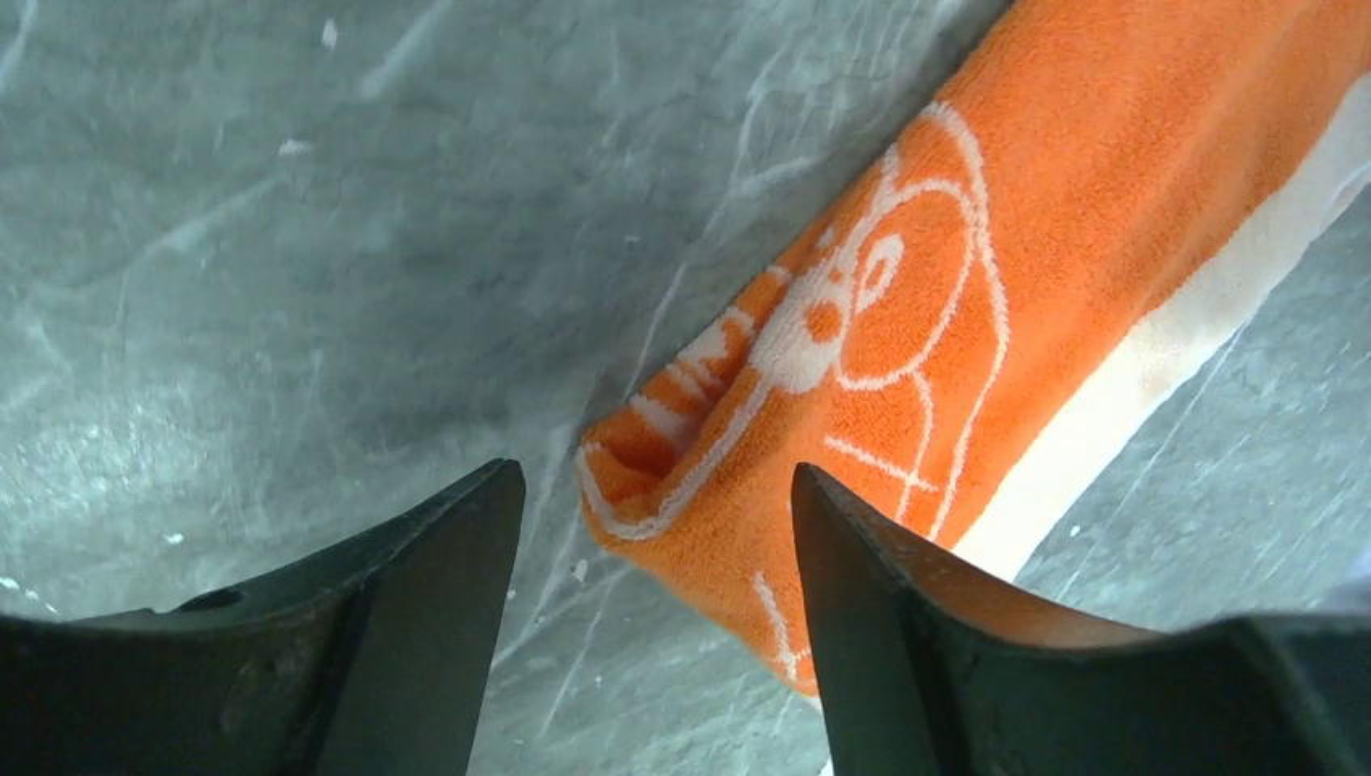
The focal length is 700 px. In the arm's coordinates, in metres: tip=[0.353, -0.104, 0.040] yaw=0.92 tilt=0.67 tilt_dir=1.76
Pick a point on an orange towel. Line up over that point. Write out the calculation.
Orange towel: pixel (1082, 217)
Where the gripper would land: (605, 422)
Gap right in the image ≈ 0.136 m
Gap up in the image ≈ 0.044 m
Image right, in the arm's axes = (cos(yaw), sin(yaw)) = (cos(0.92), sin(0.92)) = (0.606, 0.796)
Image up, in the arm's axes = (-sin(yaw), cos(yaw)) = (-0.796, 0.606)
Move = gap right × image right + gap up × image up = 0.136 × (0.606, 0.796) + 0.044 × (-0.796, 0.606) = (0.047, 0.135) m
Target = tip + move = (0.353, -0.104) + (0.047, 0.135) = (0.400, 0.031) m
Length of the move = √(0.047² + 0.135²) = 0.143 m
Lined up before the move (within 0.02 m)? 0.143 ≥ 0.02, so no
